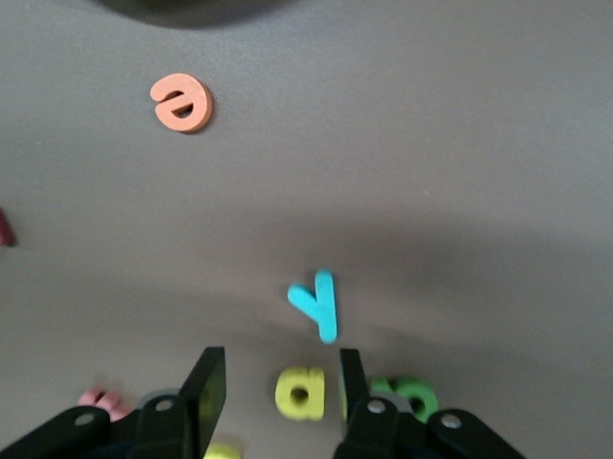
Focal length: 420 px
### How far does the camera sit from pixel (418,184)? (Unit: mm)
Roughly 197 millimeters.

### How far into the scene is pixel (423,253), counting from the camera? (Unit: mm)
It's roughly 203 millimeters from the lens.

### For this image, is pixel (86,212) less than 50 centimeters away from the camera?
yes

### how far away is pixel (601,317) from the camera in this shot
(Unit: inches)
The camera is 8.0 inches from pixel (601,317).

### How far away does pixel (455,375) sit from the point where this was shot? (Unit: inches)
Somewhere near 8.4 inches.

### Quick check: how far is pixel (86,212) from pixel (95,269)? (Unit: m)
Estimated: 0.030 meters.

